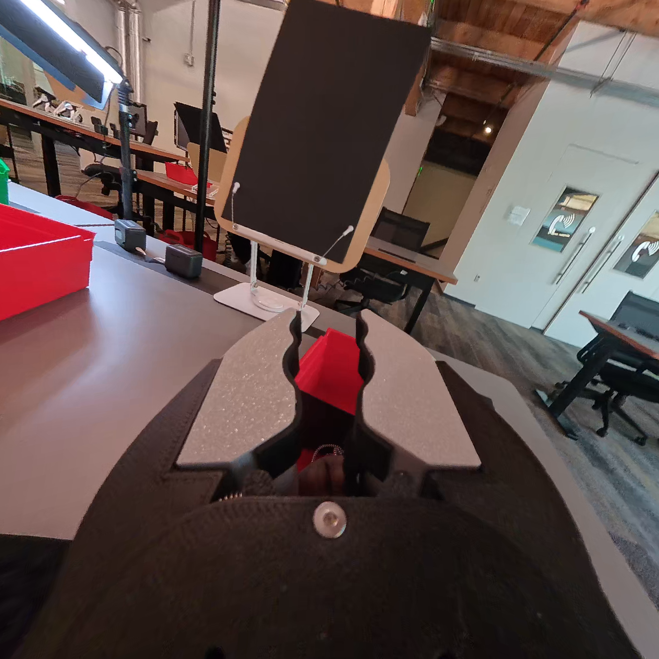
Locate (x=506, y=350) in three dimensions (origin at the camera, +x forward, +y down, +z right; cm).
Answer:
(315.6, 24.5, 202.4)

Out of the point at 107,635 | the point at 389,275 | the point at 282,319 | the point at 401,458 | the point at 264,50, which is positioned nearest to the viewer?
the point at 107,635

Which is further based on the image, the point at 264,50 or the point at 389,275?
the point at 264,50

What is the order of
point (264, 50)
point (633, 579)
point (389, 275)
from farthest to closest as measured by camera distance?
point (264, 50), point (389, 275), point (633, 579)

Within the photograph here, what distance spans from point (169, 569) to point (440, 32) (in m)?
5.838

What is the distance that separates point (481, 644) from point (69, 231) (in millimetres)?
665

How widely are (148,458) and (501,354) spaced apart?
3.519 meters

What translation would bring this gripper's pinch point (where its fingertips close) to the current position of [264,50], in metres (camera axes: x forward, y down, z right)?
(3.828, -4.004, -0.939)

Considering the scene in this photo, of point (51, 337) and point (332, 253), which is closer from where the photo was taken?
point (51, 337)

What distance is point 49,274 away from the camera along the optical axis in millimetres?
418

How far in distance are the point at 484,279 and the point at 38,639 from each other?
5103mm

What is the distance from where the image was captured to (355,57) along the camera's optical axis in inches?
20.40

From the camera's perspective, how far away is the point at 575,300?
4148mm

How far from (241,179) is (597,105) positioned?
5.025 meters

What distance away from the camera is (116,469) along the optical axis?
62 mm

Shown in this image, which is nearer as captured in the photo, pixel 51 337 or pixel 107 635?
pixel 107 635

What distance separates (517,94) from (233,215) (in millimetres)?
6164

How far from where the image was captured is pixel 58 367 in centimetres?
34.0

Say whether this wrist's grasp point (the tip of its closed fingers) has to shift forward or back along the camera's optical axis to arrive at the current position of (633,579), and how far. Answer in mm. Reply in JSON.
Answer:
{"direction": "forward", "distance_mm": 183}

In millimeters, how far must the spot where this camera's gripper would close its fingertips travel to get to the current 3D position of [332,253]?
440

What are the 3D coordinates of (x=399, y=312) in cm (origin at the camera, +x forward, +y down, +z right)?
(322.1, -20.2, 81.8)

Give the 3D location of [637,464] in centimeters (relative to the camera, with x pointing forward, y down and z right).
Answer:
(189.2, 92.4, 210.6)

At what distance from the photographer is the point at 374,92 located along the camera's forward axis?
1.694 feet

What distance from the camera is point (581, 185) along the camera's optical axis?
3687 millimetres

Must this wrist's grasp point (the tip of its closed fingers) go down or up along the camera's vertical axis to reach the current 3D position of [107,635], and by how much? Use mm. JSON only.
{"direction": "down", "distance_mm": 50}

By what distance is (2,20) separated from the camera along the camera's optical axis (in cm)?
53.1

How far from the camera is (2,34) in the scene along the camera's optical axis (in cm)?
65.6
